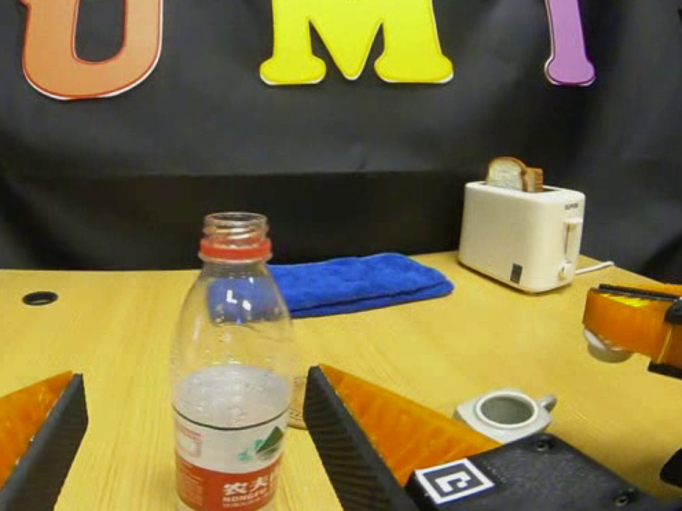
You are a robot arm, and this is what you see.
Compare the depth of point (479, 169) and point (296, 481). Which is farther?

point (479, 169)

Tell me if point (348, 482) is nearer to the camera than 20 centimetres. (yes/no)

yes

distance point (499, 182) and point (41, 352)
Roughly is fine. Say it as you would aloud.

seventy centimetres

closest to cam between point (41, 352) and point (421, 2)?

point (41, 352)

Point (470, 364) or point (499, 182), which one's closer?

point (470, 364)

